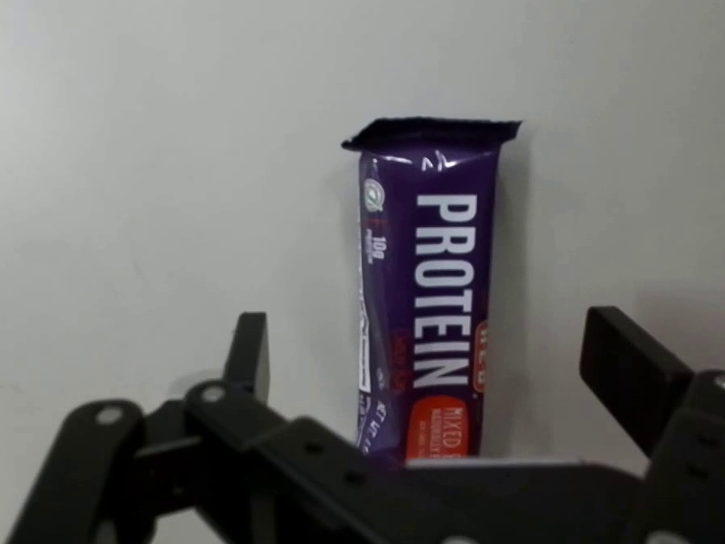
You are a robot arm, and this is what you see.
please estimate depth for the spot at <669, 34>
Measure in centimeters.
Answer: Around 17.1 cm.
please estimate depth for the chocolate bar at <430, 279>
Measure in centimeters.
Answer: Around 16.5 cm.
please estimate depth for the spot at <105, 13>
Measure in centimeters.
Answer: Around 16.4 cm.
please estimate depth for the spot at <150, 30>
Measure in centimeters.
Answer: Around 16.5 cm.
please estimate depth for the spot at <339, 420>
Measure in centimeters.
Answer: Around 19.6 cm.
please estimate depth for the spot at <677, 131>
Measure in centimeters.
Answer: Around 17.8 cm.
